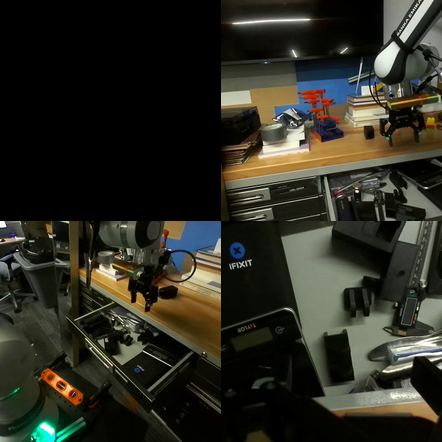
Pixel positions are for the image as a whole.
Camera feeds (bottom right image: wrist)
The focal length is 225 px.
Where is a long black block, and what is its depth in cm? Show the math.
Location: (339, 357)
Opposite edges: (334, 334), (342, 382)
Size in pixels = √((342 − 334)² + (382 − 334)²) = 49 px
True size ≈ 7.9 cm
Distance = focal length × true size / size in pixels = 225 × 7.9 / 49 = 36.3 cm
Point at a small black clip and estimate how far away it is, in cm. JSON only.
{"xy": [357, 299], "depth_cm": 33.4}
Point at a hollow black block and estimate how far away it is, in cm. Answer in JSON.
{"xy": [370, 234], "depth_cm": 28.7}
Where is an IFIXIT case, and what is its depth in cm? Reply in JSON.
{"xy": [241, 282], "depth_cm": 32.8}
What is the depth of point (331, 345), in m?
0.351
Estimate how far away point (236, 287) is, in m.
0.331
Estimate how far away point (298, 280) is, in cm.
34.7
